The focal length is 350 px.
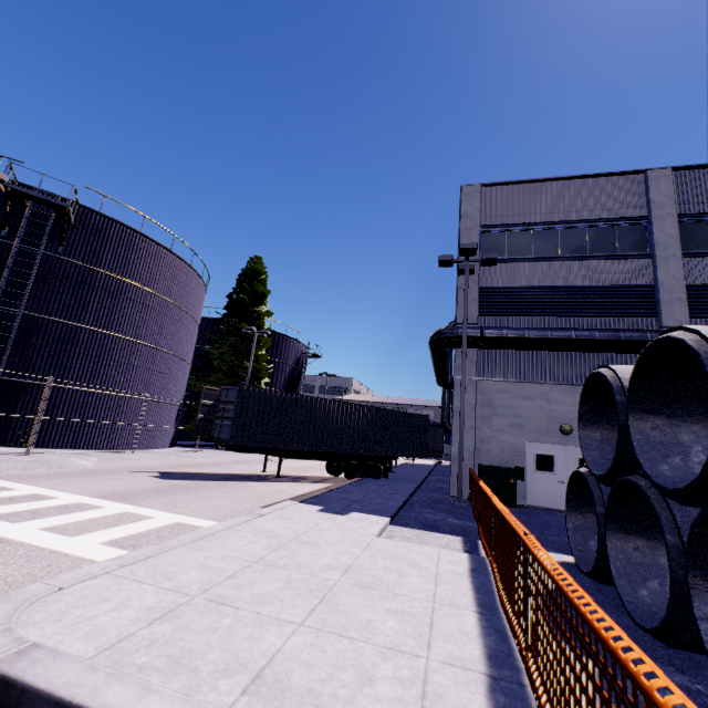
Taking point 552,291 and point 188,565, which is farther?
point 552,291

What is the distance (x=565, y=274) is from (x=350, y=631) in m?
17.0

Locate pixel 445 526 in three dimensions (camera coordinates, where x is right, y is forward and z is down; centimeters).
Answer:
(241, 934, 454)

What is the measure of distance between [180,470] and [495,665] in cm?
1483

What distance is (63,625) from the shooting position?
313 cm

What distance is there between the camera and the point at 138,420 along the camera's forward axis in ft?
67.5

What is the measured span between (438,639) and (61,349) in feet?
67.9

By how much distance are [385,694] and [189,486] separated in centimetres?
1087

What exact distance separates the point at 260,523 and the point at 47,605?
13.0 ft

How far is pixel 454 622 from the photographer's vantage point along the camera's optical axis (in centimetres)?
394

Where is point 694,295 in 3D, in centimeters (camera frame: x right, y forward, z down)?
(1393, 1450, -238)

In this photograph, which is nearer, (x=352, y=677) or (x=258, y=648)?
(x=352, y=677)

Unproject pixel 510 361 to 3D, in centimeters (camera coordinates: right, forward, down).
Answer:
(694, 1569, 32)

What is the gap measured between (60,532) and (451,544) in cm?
744

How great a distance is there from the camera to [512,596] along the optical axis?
407cm

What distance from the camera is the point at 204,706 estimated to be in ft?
7.80

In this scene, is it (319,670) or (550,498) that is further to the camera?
(550,498)

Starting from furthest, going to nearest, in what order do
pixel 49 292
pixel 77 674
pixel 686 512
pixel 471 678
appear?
1. pixel 49 292
2. pixel 686 512
3. pixel 471 678
4. pixel 77 674

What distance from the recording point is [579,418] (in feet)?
23.3

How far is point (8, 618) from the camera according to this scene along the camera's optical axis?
3.10 metres

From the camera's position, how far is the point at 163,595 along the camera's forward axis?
3.84m

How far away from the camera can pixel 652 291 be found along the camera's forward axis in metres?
14.9

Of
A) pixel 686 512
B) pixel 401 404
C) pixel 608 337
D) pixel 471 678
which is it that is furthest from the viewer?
pixel 401 404
